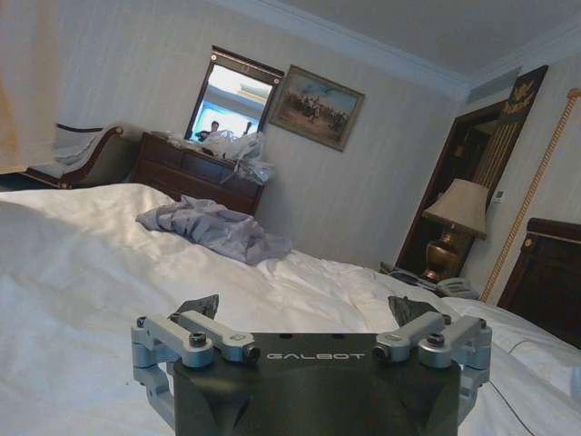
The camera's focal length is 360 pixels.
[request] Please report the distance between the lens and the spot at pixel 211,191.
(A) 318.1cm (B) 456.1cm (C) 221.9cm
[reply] A
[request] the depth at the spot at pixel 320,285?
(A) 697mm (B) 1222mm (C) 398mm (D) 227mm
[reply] B
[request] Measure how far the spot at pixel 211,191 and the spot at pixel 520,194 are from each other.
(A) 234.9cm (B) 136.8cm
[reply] A
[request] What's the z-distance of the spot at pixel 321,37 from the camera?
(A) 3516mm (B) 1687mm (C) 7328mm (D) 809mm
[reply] A
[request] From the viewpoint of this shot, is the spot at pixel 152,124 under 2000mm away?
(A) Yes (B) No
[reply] B
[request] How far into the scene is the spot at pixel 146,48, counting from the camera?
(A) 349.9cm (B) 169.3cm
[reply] A
